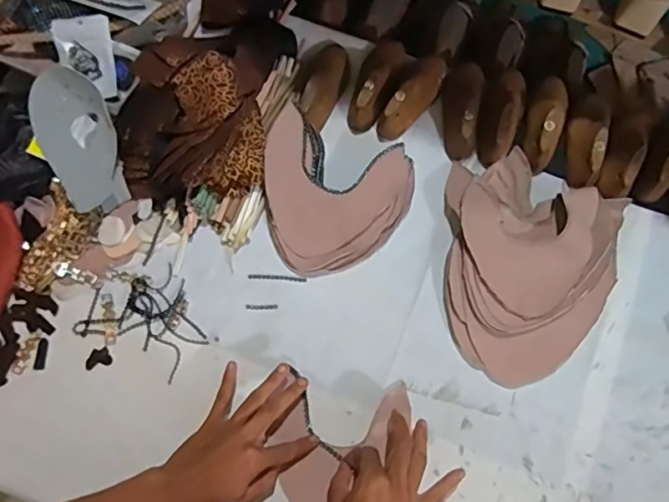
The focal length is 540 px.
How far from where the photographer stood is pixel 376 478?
506 millimetres

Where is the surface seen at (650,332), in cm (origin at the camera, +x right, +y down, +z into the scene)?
(38.3, 9.9, 64.7)

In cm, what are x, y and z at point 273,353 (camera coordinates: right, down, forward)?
(-7.2, 12.2, 63.8)

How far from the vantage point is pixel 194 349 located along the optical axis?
638mm

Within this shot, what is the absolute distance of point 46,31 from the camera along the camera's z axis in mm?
695

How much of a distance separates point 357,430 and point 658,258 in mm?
435

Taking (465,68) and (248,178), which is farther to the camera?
(465,68)

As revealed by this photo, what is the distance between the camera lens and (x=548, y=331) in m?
0.614

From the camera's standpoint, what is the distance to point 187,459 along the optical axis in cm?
52.5

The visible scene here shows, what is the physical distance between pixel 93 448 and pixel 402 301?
0.394 meters

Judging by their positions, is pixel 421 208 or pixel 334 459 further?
pixel 421 208

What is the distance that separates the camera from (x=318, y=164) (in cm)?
70.2

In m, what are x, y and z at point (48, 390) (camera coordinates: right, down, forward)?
(-0.330, 0.162, 0.621)

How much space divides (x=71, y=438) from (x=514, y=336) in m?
0.519

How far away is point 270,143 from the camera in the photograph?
0.652 metres

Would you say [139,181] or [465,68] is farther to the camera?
[465,68]

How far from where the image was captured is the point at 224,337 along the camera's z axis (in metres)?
0.643

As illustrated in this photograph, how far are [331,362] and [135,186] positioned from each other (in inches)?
12.63

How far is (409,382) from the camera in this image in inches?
24.72

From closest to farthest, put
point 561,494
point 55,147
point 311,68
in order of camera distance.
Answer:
point 561,494
point 55,147
point 311,68

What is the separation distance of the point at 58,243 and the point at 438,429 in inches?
19.86

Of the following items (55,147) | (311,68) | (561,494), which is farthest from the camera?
(311,68)

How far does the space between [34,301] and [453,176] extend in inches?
21.34
